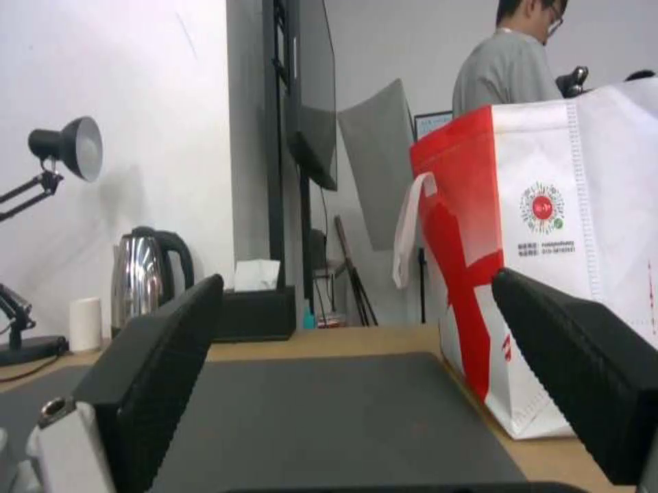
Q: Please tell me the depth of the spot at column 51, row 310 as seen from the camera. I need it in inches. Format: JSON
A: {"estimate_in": 40.5}
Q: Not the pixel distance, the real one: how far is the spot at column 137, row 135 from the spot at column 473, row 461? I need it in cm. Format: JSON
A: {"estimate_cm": 105.0}
